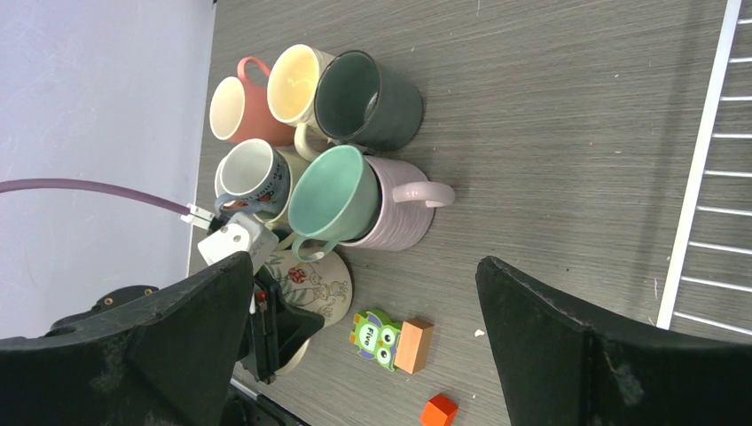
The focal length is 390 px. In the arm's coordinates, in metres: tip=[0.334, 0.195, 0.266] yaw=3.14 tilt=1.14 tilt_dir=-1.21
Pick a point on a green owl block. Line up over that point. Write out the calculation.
Green owl block: at (374, 336)
Spot straight below the gripper: (539, 267)
Gap right in the picture: about -0.179 m
Gap up in the picture: about -0.076 m
Picture right, in the arm's axes = (cos(yaw), sin(yaw)) = (cos(3.14), sin(3.14)) = (-1.000, 0.002)
Picture up, in the arm's axes = (-sin(yaw), cos(yaw)) = (-0.002, -1.000)
Move = gap right * picture right + gap up * picture up = -0.179 * (-1.000, 0.002) + (-0.076) * (-0.002, -1.000) = (0.179, 0.076) m
New position = tip + move = (0.334, 0.195) + (0.179, 0.076) = (0.513, 0.271) m
Length of the move = sqrt(0.179^2 + 0.076^2) = 0.194 m
Lined up to begin with (within 0.02 m)? 0.194 >= 0.02, so no
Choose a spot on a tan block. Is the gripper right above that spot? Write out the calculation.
Tan block: at (416, 335)
Spot straight below the gripper: (539, 267)
Gap right in the picture: about -0.120 m
Gap up in the picture: about -0.068 m
Picture right, in the arm's axes = (cos(yaw), sin(yaw)) = (cos(3.14), sin(3.14)) = (-1.000, 0.002)
Picture up, in the arm's axes = (-sin(yaw), cos(yaw)) = (-0.002, -1.000)
Move = gap right * picture right + gap up * picture up = -0.120 * (-1.000, 0.002) + (-0.068) * (-0.002, -1.000) = (0.120, 0.068) m
New position = tip + move = (0.334, 0.195) + (0.120, 0.068) = (0.454, 0.263) m
Length of the move = sqrt(0.120^2 + 0.068^2) = 0.138 m
Lined up (within 0.02 m)? 0.138 >= 0.02, so no
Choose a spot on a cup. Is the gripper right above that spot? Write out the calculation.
Cup: at (335, 222)
Spot straight below the gripper: (539, 267)
Gap right in the picture: about -0.129 m
Gap up in the picture: about 0.039 m
Picture right, in the arm's axes = (cos(yaw), sin(yaw)) = (cos(3.14), sin(3.14)) = (-1.000, 0.002)
Picture up, in the arm's axes = (-sin(yaw), cos(yaw)) = (-0.002, -1.000)
Move = gap right * picture right + gap up * picture up = -0.129 * (-1.000, 0.002) + 0.039 * (-0.002, -1.000) = (0.129, -0.039) m
New position = tip + move = (0.334, 0.195) + (0.129, -0.039) = (0.463, 0.156) m
Length of the move = sqrt(0.129^2 + (-0.039)^2) = 0.135 m
Lined up (within 0.02 m)? 0.135 >= 0.02, so no
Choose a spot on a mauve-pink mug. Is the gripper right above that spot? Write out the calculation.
Mauve-pink mug: at (413, 195)
Spot straight below the gripper: (539, 267)
Gap right in the picture: about -0.083 m
Gap up in the picture: about 0.064 m
Picture right, in the arm's axes = (cos(yaw), sin(yaw)) = (cos(3.14), sin(3.14)) = (-1.000, 0.002)
Picture up, in the arm's axes = (-sin(yaw), cos(yaw)) = (-0.002, -1.000)
Move = gap right * picture right + gap up * picture up = -0.083 * (-1.000, 0.002) + 0.064 * (-0.002, -1.000) = (0.083, -0.064) m
New position = tip + move = (0.334, 0.195) + (0.083, -0.064) = (0.417, 0.131) m
Length of the move = sqrt(0.083^2 + (-0.064)^2) = 0.105 m
Lined up (within 0.02 m)? 0.105 >= 0.02, so no
